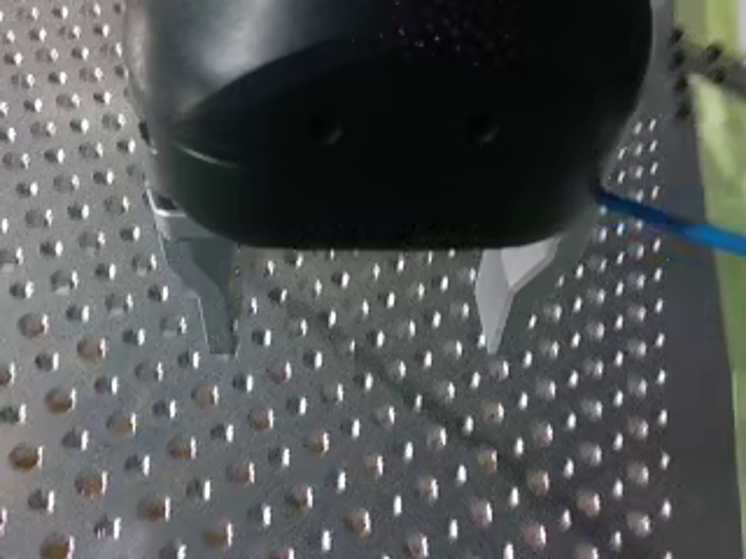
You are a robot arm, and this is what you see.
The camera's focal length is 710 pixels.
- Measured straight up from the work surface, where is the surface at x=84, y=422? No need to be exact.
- 0 centimeters.
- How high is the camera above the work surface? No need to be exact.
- 21 centimeters.
